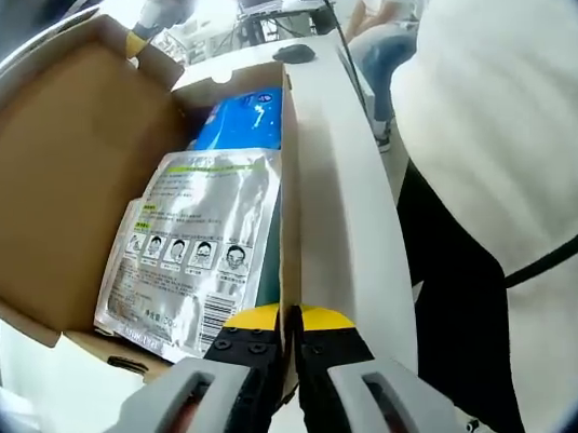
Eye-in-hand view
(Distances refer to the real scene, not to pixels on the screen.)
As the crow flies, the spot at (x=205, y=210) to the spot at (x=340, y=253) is 11.1 cm.
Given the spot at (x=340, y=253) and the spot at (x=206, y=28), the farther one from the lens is the spot at (x=206, y=28).
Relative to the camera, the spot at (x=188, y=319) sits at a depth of 11.2 cm.
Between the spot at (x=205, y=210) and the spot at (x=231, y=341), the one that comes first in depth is the spot at (x=231, y=341).
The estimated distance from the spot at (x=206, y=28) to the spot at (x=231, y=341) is 249.8 cm.
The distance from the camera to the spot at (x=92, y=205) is 13.7 cm.
